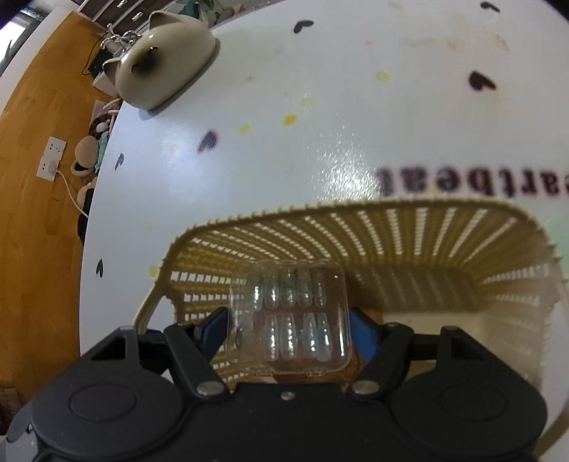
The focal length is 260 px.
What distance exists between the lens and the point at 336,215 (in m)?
0.10

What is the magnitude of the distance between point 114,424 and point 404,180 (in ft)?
0.68

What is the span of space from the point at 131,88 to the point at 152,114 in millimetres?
65

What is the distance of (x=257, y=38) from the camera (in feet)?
0.91

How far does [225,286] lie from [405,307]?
0.401 feet

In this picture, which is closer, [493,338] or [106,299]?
[493,338]

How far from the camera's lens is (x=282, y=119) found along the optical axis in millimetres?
233

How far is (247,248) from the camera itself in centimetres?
14.8

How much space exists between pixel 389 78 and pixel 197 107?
0.24 metres

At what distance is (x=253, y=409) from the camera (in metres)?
0.05

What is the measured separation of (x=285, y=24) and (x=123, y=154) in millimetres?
327

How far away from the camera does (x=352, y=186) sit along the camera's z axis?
195 millimetres

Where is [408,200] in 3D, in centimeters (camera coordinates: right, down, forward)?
(4.1, -1.6, 8.5)

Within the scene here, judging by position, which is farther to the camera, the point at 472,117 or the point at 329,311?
the point at 472,117

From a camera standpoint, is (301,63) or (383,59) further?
(301,63)

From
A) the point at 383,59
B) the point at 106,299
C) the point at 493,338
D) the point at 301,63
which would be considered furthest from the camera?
the point at 106,299

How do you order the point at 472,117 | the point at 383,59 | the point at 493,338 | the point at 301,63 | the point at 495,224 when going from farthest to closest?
the point at 301,63 > the point at 383,59 > the point at 472,117 > the point at 493,338 > the point at 495,224

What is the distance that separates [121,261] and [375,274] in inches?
12.65

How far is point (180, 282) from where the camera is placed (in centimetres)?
14.1

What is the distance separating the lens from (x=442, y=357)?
6.6cm

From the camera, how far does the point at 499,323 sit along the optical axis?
0.11 metres

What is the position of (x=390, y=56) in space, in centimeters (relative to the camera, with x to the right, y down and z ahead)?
(9.8, -18.6, 19.5)

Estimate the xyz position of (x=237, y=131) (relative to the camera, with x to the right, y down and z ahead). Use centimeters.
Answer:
(-5.6, -12.1, 25.5)
